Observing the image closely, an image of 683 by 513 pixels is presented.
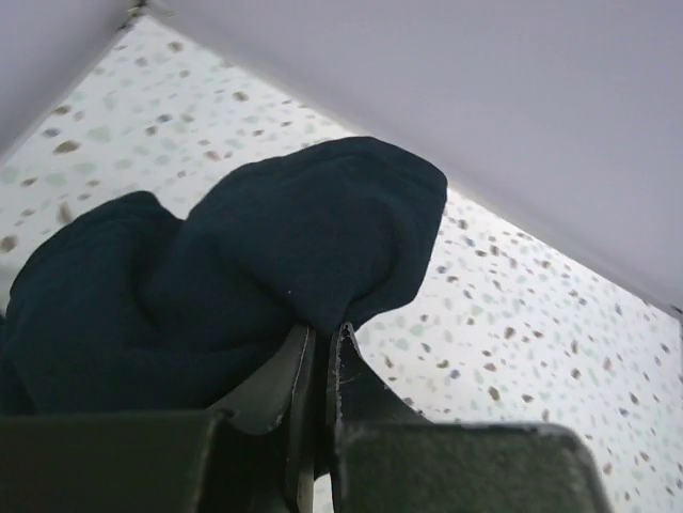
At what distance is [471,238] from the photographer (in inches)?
27.29

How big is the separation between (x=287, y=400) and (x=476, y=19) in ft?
1.719

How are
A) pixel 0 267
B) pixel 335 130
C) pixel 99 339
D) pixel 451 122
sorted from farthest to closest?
pixel 335 130, pixel 451 122, pixel 0 267, pixel 99 339

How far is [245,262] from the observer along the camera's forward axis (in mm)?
134

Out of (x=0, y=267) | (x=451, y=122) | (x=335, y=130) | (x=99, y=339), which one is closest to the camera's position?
(x=99, y=339)

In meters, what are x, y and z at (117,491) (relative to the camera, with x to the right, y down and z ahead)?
(-0.016, 0.016, 0.029)

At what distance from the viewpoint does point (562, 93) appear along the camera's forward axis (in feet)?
1.692

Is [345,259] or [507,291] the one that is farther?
[507,291]

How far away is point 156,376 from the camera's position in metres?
0.129

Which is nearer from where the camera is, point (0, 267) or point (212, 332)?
point (212, 332)

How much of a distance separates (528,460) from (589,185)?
0.706 meters

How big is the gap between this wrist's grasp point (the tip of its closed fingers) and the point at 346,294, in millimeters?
23

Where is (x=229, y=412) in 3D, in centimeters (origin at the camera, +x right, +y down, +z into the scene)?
(-2.1, 2.6, 7.2)

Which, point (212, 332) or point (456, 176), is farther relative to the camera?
point (456, 176)

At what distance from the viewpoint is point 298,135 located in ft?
2.088

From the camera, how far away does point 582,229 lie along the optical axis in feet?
2.351

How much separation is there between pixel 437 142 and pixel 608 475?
581 millimetres

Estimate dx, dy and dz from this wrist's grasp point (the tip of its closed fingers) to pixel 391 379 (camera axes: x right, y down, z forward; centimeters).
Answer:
(6.5, 13.6, 40.9)

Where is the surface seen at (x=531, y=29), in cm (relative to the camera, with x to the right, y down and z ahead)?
(20.6, -25.9, 46.3)

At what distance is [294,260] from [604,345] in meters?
0.769

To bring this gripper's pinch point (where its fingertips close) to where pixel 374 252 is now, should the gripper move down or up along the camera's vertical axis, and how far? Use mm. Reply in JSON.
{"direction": "up", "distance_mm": 27}

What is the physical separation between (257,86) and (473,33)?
1.065ft

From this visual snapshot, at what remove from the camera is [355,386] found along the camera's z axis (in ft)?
0.286

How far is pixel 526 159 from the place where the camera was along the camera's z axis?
62.8 cm

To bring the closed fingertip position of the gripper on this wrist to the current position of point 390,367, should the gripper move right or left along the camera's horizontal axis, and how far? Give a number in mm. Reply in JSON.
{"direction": "right", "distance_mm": 65}

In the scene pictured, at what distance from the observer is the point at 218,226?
0.461 feet

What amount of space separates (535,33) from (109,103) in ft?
1.753
